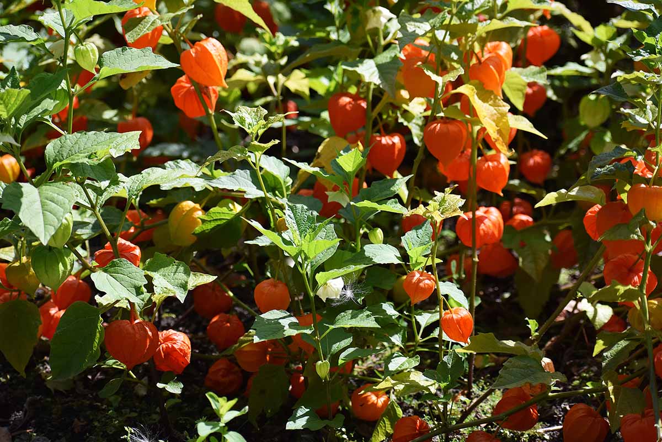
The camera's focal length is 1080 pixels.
Measured across, the orange lantern pod at (x=131, y=341) comes to 0.050 meters.
The orange lantern pod at (x=131, y=341) has a depth from the camera of 0.992 meters.
The width of the unripe green pod at (x=52, y=265) is 0.039 meters.
From the viewpoint of this photo, the yellowing leaf at (x=489, y=112) is 1.033 meters away.
The depth of the unripe green pod at (x=52, y=265) is 0.955 meters.
